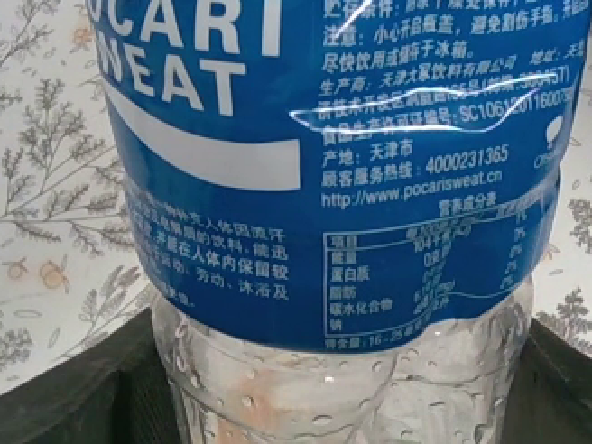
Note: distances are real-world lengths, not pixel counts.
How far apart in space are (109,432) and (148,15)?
5.4 centimetres

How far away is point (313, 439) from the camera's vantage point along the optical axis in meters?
0.10

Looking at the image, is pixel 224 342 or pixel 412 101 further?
pixel 224 342

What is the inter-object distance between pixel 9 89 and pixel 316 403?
0.35 meters

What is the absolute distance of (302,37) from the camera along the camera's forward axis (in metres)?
0.07

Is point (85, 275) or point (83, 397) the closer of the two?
point (83, 397)

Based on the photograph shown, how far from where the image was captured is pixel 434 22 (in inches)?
2.61

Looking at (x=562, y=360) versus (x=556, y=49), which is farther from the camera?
(x=562, y=360)

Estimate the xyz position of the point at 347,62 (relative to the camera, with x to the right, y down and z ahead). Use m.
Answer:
(0.005, -0.015, 0.067)

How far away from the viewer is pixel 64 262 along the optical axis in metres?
0.37

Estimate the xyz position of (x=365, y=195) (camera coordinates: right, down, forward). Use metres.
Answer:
(0.007, -0.003, 0.072)

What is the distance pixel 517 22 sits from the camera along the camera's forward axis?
0.07 metres

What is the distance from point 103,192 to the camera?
1.235 feet

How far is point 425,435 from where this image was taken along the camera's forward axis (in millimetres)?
103

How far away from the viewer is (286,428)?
0.10m

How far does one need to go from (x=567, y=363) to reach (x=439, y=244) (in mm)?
36

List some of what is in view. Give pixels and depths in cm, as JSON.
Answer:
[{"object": "blue-label bottle", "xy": [342, 91], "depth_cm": 6.8}]
